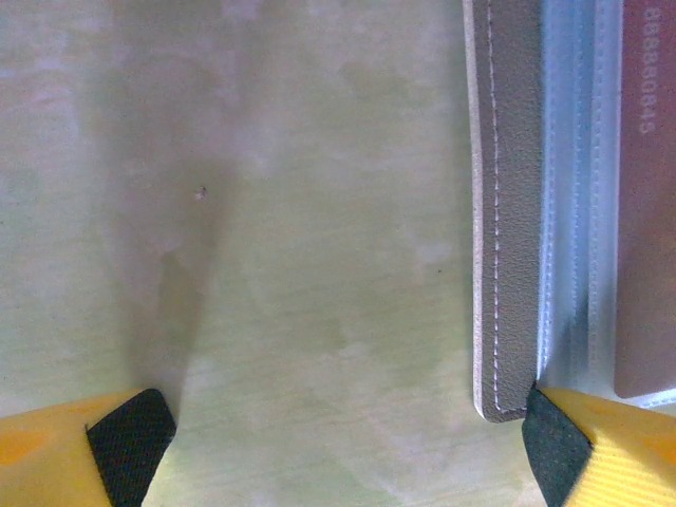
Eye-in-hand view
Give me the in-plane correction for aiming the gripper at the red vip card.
right by 2.3 in / up by 1.4 in
